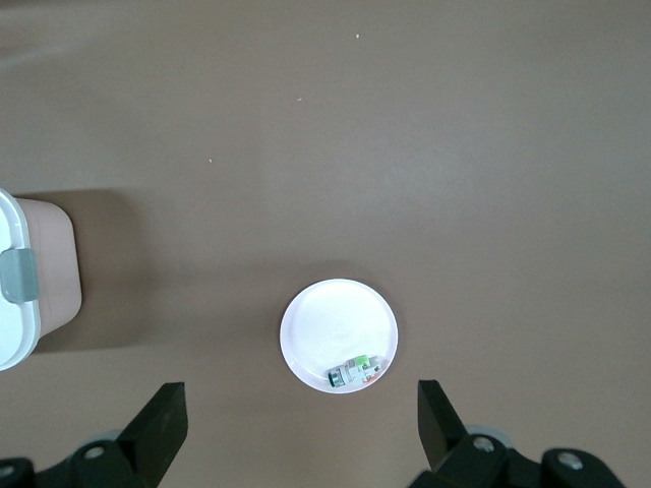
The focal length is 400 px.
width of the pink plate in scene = 0.19 metres
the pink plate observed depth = 0.62 metres
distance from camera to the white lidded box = 0.48 metres
